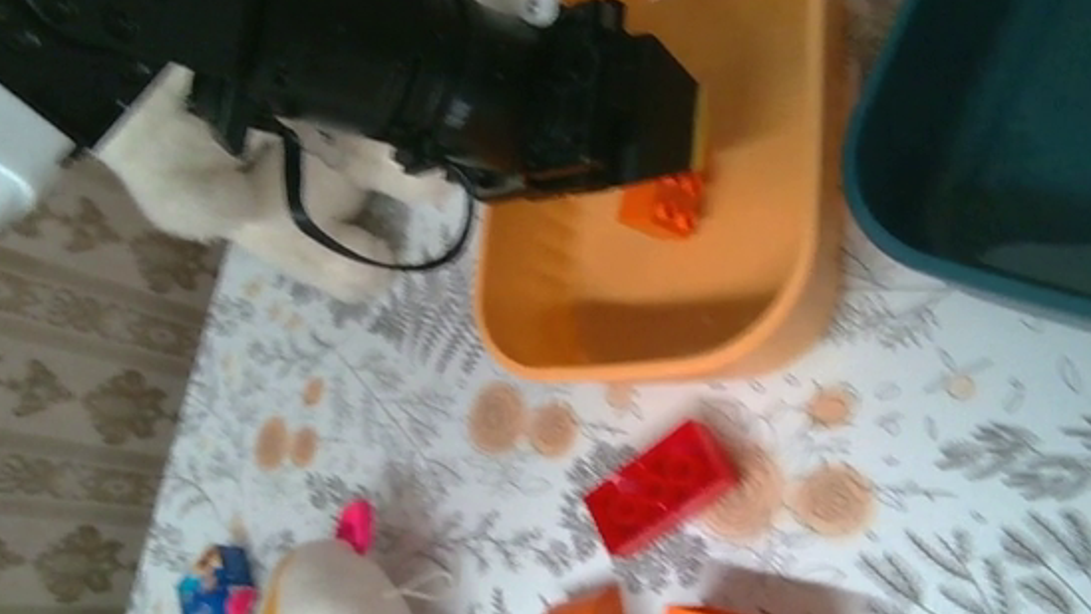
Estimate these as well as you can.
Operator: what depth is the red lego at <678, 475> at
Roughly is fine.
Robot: ~332 mm
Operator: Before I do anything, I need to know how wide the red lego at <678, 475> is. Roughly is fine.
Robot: ~33 mm
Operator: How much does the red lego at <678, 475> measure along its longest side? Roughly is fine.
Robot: ~67 mm
